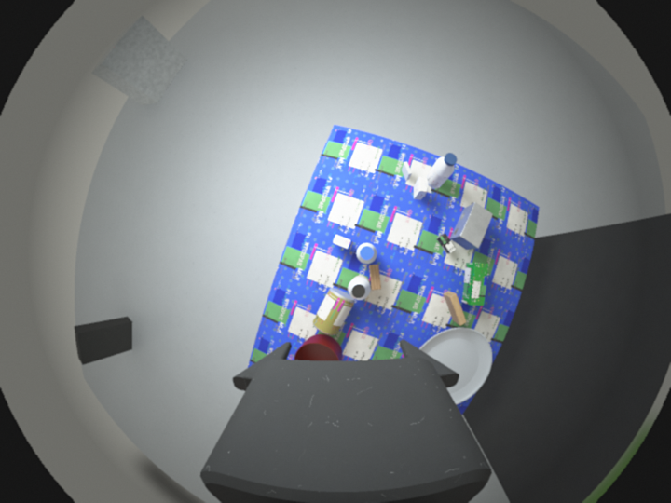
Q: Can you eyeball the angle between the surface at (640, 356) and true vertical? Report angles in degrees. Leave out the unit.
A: 0
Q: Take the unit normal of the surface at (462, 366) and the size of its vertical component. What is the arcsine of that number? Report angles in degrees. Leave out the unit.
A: 90
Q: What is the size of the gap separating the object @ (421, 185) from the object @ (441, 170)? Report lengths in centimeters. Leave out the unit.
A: 2.4
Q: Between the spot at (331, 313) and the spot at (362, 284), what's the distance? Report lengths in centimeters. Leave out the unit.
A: 11.8
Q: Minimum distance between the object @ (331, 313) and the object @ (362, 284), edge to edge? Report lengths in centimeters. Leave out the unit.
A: 1.2
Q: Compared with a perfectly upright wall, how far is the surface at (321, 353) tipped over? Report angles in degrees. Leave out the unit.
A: 90
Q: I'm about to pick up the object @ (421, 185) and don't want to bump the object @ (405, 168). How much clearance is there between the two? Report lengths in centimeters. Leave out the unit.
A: 2.5
